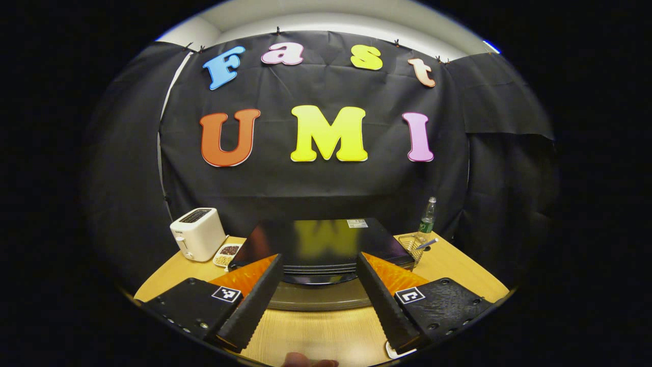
true distance the spot at pixel (373,177) to the spot at pixel (335,245) (mm): 499
depth of the spot at pixel (335,245) (mm): 282
3D dist the spot at pixel (318,218) to the spot at pixel (360,244) (mm): 450
the spot at pixel (334,68) camera depth (mm): 613
